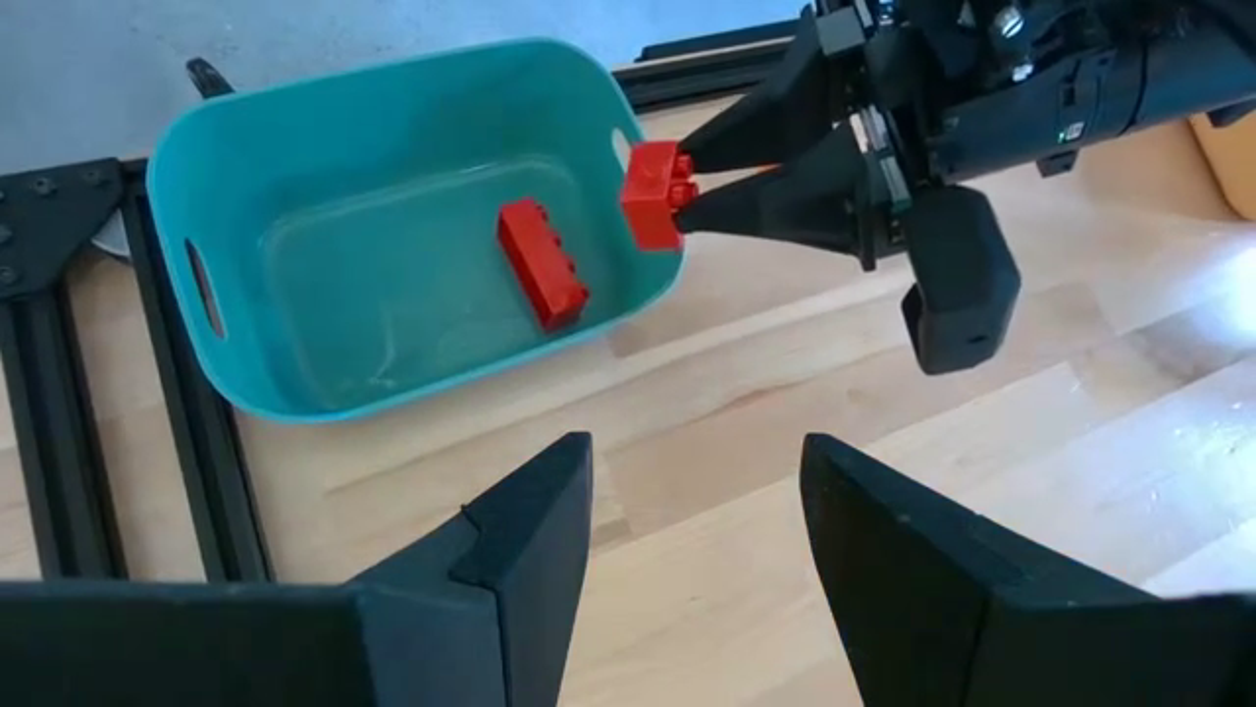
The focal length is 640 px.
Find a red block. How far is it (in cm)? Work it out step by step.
Pixel: (530, 242)
Edges: (517, 274), (563, 251)
Apparent size = sqrt((563 - 517)^2 + (274 - 251)^2) = 51 px
True size ≈ 2.8 cm
Distance = focal length * true size / apparent size = 640 * 2.8 / 51 = 35.1 cm
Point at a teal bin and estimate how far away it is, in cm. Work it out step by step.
Pixel: (334, 179)
Edges: (365, 70), (461, 382)
Apparent size = sqrt((461 - 365)^2 + (382 - 70)^2) = 326 px
True size ≈ 15.6 cm
Distance = focal length * true size / apparent size = 640 * 15.6 / 326 = 30.6 cm
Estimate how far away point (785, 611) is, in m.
0.340
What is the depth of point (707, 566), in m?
0.338
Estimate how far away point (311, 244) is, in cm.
34.1
